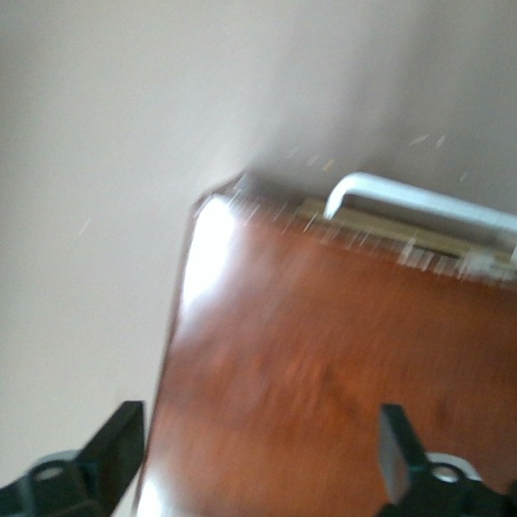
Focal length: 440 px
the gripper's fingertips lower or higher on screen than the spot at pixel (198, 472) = Higher.
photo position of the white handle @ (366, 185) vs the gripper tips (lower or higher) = Higher.
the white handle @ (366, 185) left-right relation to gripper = Right.
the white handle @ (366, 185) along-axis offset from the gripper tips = 0.19m.
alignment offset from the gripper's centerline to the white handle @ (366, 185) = Right by 0.07m, up by 0.10m.
